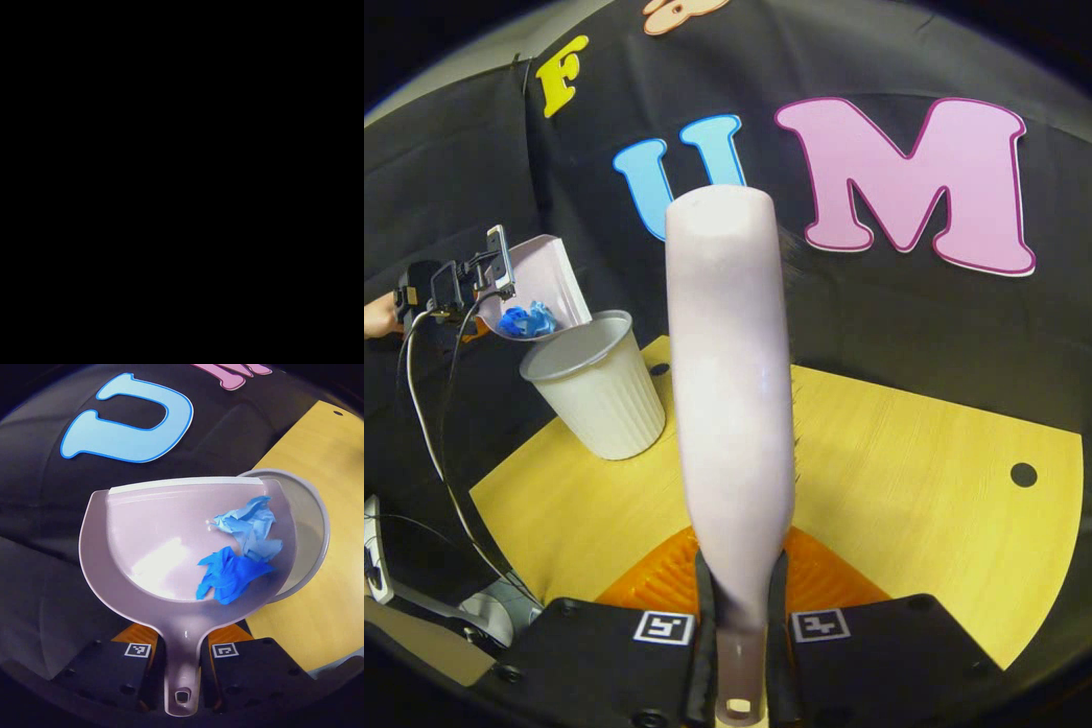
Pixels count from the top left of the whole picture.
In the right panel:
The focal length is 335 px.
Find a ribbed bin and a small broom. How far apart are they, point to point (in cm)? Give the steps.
Ribbed bin: at (598, 387), depth ≈ 46.2 cm
Small broom: at (729, 397), depth ≈ 9.6 cm
Offset in the image plane ≈ 19.3 cm
Depth offset = 46.2 - 9.6 = 36.6 cm
Total distance = sqrt(offset in the image plane^2 + depth offset^2) = sqrt(19.3^2 + 36.6^2) = 41.4 cm
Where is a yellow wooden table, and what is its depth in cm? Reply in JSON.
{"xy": [916, 522], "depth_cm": 35.3}
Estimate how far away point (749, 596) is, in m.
0.097
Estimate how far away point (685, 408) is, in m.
0.101
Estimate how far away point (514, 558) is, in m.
0.395
